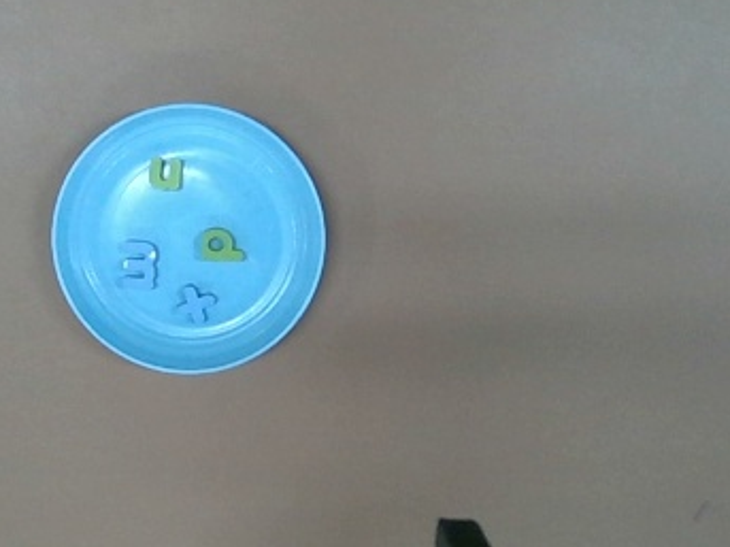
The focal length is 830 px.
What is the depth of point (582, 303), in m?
0.64
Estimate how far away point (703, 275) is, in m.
0.64
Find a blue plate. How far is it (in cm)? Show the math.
Location: (186, 222)
Endpoints: (93, 143), (284, 334)
Span in the image = √((284 - 93)² + (334 - 143)²) = 270 px
True span ≈ 19.9 cm
Depth = focal length × true span / span in the image = 830 × 19.9 / 270 = 61.2 cm
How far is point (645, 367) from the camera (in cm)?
65.1
